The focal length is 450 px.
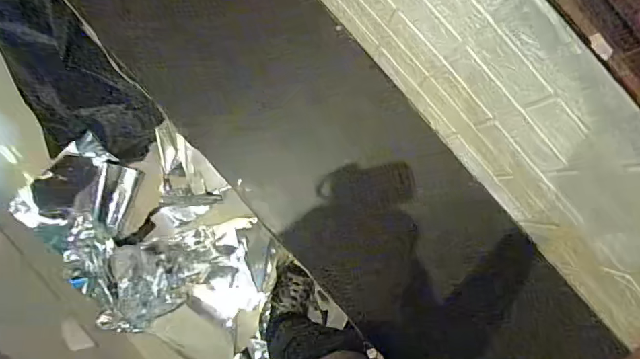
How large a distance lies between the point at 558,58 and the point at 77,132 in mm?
1074

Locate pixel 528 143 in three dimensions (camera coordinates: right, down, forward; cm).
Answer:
(27.0, -4.6, 59.0)

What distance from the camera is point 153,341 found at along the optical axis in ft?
3.936

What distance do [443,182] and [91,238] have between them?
2.847 feet

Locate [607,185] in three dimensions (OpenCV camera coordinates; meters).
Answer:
(0.320, 0.007, 0.507)

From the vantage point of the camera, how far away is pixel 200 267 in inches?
48.01

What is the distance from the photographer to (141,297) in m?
1.142

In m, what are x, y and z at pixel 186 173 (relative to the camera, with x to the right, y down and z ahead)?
(-0.342, -0.016, 1.162)

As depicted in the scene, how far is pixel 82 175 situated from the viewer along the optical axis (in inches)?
45.13

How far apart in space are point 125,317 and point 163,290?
10.6cm

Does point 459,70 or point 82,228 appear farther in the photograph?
point 82,228

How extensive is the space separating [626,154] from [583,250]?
0.292 metres

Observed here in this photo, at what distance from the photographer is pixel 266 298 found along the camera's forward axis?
1.202 meters

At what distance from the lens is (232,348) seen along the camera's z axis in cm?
119.8

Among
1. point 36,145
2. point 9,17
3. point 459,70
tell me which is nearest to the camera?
point 459,70

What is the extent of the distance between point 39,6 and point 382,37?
0.891m

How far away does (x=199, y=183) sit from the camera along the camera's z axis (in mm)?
1175

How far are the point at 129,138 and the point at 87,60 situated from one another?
22.4cm

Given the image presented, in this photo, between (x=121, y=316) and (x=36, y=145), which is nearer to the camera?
(x=121, y=316)

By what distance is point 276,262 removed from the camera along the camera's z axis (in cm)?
119.3

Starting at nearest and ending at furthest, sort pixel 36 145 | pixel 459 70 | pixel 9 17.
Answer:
pixel 459 70, pixel 9 17, pixel 36 145

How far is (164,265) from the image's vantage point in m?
1.184

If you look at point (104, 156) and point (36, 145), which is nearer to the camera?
point (104, 156)
